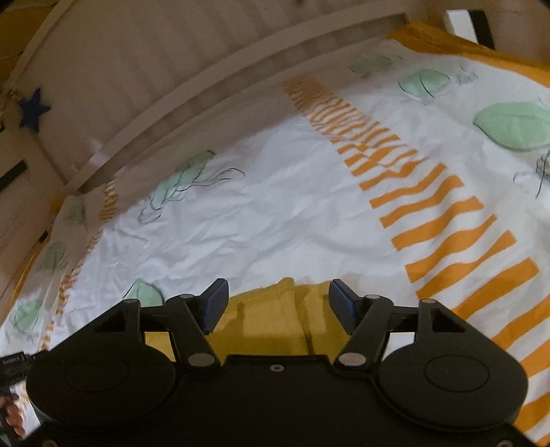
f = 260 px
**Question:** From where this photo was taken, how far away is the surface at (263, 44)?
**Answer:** 72.6 centimetres

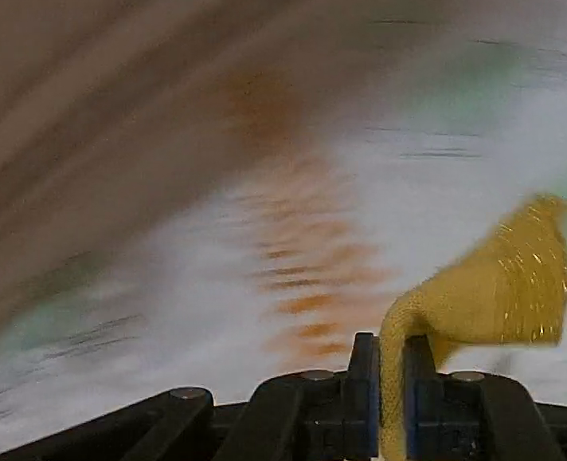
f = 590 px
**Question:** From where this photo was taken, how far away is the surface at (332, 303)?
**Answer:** 44.4 centimetres

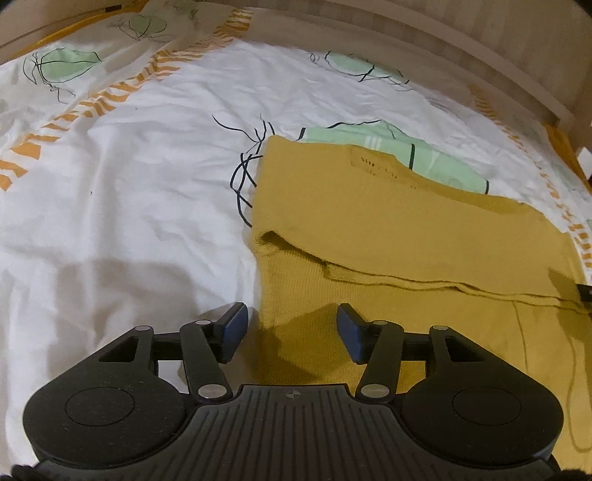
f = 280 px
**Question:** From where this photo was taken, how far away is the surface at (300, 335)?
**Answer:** 14.2 centimetres

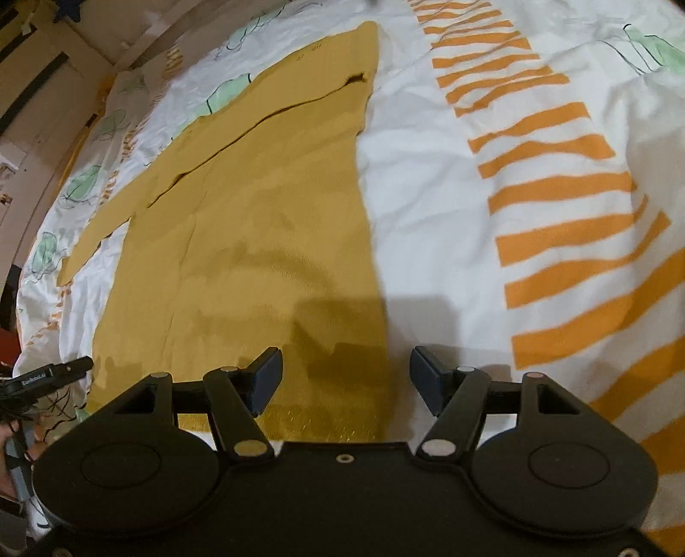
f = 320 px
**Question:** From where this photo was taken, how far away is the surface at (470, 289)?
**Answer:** 14.8 centimetres

